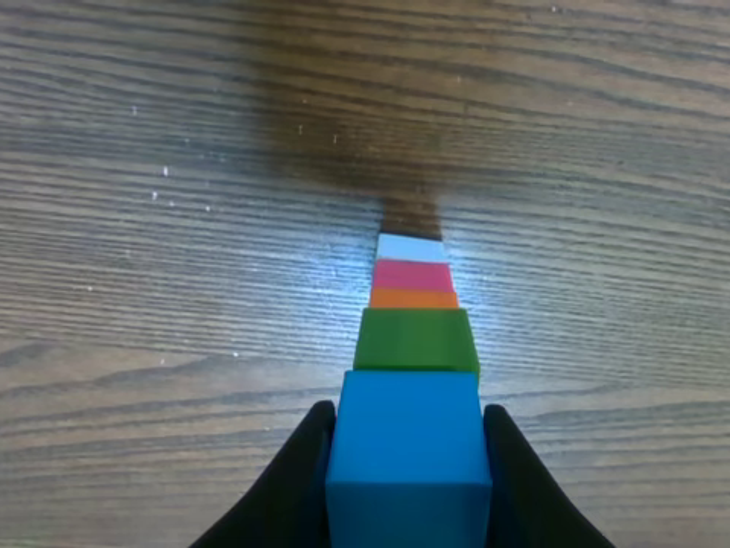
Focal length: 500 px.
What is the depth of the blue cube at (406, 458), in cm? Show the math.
Actual span ≈ 2.5 cm
Edge pixels: (330, 458), (487, 458)
Apparent span = 487 − 330 = 157 px
Depth = focal length × actual span / apparent span = 500 × 2.5 / 157 = 8.0 cm
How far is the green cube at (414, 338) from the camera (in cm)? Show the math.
Actual span ≈ 2.5 cm
Edge pixels: (360, 337), (474, 341)
Apparent span = √((474 − 360)² + (341 − 337)²) = 114 px
Depth = focal length × actual span / apparent span = 500 × 2.5 / 114 = 11.0 cm
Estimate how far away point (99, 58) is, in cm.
17.3
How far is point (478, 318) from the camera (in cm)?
21.2
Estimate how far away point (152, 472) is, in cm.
24.0
